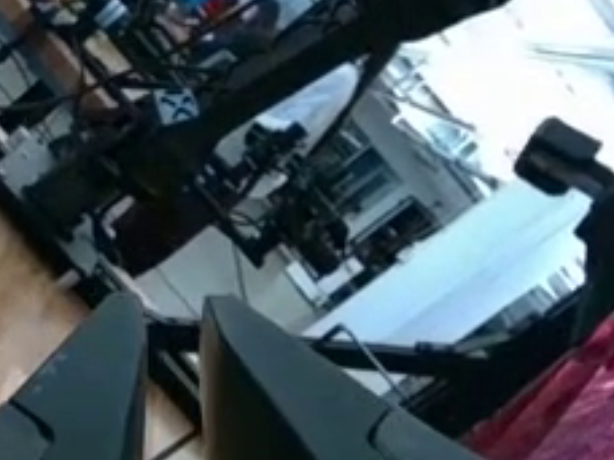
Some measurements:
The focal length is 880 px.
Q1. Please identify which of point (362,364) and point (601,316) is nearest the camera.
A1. Point (601,316), I think.

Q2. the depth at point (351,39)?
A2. Depth: 68.5 cm.

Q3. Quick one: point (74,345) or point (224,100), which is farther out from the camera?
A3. Point (224,100) is deeper.

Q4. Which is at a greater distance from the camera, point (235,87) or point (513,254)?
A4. That would be point (513,254).

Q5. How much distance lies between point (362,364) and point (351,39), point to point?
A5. It comes to 29.0 cm.

